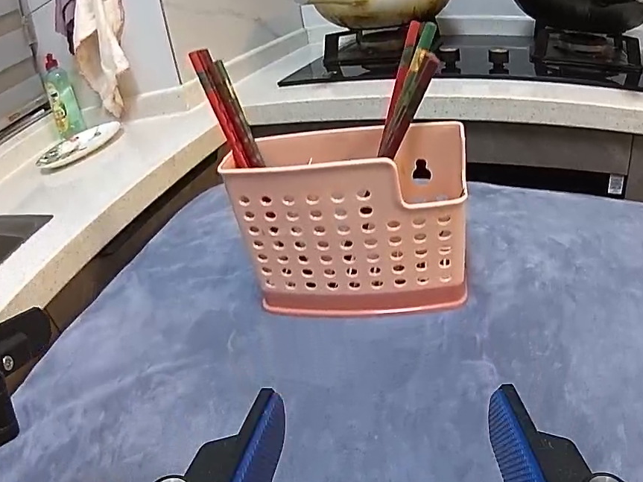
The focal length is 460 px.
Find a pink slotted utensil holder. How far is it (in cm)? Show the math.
Position in the image: (344, 229)
Opposite edges: (241, 230), (466, 213)
Span in the image = √((466 - 241)² + (230 - 213)²) = 226 px
Physical span ≈ 18.1 cm
Depth = focal length · physical span / span in the image = 460 · 18.1 / 226 = 36.8 cm
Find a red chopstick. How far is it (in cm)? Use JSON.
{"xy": [195, 57], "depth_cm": 32.5}
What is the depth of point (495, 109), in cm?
66.9
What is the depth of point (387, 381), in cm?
34.6
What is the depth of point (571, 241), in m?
0.458
